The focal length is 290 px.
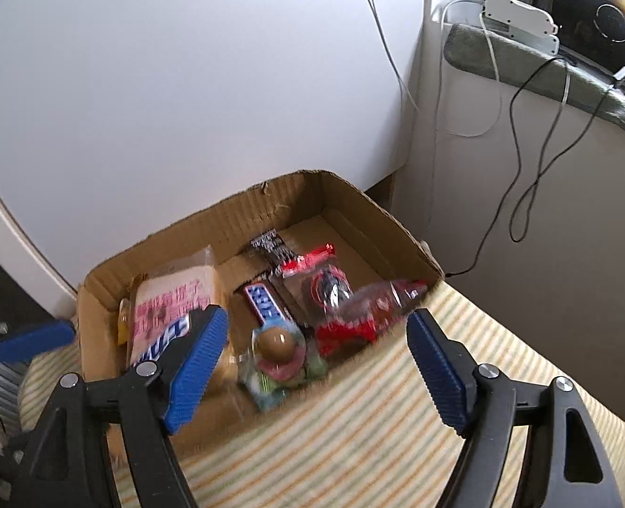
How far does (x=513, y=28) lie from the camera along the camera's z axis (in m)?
0.29

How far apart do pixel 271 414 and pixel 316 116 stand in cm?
34.1

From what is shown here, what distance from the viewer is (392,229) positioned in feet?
0.73

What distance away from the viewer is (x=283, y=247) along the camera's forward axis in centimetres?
26.8

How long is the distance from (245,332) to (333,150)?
0.30 metres

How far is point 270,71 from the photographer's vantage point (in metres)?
0.27

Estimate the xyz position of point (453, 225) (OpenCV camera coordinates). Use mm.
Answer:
(303, -57, 571)

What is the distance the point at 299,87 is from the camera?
0.998 feet

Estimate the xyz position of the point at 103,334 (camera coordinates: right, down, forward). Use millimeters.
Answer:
(-179, 73, 197)

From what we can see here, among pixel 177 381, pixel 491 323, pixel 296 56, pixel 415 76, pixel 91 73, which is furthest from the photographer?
pixel 415 76

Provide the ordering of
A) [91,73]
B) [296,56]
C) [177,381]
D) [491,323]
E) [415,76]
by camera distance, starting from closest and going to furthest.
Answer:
[177,381], [91,73], [491,323], [296,56], [415,76]

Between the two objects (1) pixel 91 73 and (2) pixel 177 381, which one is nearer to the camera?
(2) pixel 177 381

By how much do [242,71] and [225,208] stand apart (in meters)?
0.14

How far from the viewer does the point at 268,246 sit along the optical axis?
269mm

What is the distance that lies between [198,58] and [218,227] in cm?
16.2

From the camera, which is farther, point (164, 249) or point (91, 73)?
point (164, 249)

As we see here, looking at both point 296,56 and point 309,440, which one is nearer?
point 309,440

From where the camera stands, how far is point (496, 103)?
352 mm

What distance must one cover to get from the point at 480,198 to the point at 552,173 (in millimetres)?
165

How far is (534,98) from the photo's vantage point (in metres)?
0.29

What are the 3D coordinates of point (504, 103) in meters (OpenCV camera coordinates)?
(0.306, -0.233, 0.339)

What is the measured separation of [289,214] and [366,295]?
144 mm

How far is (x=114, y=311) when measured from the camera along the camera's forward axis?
0.23 meters
